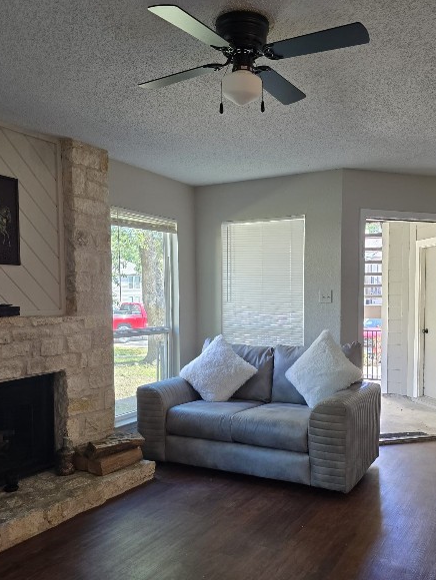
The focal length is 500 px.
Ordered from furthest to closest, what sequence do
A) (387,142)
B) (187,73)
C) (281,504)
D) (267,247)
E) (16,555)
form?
1. (267,247)
2. (387,142)
3. (281,504)
4. (16,555)
5. (187,73)

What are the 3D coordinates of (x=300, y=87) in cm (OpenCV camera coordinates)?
(47, -113, 287)

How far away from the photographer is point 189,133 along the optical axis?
3689mm

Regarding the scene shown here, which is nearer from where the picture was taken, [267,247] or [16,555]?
[16,555]

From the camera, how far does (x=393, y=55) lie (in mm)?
2455

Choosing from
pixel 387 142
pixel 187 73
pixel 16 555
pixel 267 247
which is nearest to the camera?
pixel 187 73

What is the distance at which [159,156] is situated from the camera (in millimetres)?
4329

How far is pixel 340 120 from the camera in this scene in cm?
338

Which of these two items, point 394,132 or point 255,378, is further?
point 255,378

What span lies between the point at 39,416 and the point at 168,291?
6.53 ft

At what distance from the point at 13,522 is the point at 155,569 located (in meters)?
0.89

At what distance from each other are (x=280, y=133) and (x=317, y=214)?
4.29ft

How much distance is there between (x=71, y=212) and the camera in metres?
3.89

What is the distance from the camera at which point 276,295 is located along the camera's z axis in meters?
5.10

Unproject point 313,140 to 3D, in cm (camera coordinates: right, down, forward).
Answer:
(72, -112, 382)

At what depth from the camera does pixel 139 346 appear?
4.83 m

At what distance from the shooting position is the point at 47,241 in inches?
151

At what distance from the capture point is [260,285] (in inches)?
205

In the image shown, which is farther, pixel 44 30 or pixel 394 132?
pixel 394 132

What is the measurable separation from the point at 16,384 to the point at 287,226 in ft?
9.52

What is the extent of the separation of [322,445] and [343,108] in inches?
85.9

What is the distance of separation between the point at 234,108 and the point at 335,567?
2.67 meters

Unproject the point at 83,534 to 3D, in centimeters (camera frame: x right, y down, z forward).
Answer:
(-78, 143, 287)
